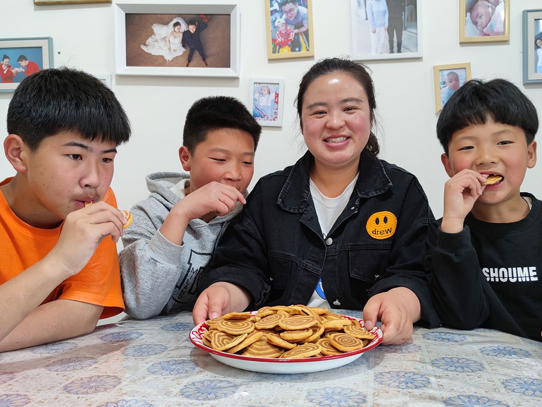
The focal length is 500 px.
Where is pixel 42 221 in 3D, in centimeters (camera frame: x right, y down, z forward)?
(-50, 4, 109)

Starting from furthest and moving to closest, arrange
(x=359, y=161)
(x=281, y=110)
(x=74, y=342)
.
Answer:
(x=281, y=110) → (x=359, y=161) → (x=74, y=342)

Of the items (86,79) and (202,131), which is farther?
(202,131)

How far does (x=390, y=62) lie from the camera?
184 centimetres

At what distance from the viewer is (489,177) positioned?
1.18 m

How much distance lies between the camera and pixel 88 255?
34.8 inches

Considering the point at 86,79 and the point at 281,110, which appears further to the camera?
the point at 281,110

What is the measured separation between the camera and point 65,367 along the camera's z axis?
81cm

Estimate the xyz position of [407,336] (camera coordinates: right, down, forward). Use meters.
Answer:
(0.25, 0.25, 0.92)

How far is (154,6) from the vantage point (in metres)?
1.89

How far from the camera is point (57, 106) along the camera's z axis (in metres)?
1.02

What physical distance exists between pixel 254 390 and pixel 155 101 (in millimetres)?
1497

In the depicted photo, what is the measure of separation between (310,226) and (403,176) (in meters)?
0.29

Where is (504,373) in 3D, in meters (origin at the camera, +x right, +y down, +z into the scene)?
(0.36, 0.26, 0.77)

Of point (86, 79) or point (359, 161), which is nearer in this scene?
point (86, 79)

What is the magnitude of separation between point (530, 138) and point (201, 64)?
120 cm

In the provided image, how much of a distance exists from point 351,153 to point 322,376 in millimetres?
709

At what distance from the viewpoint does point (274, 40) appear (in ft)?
6.13

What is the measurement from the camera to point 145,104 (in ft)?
6.47

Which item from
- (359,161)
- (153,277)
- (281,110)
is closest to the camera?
(153,277)

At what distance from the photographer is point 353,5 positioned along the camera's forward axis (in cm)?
181

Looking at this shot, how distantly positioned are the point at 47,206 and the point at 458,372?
84 cm

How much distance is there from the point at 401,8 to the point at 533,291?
3.69ft
